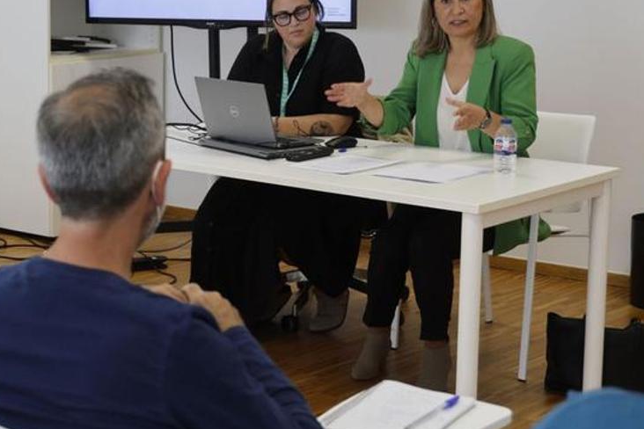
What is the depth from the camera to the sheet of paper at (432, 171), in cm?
357.2
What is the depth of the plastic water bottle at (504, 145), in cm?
363.5
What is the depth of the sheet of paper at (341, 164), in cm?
372.0
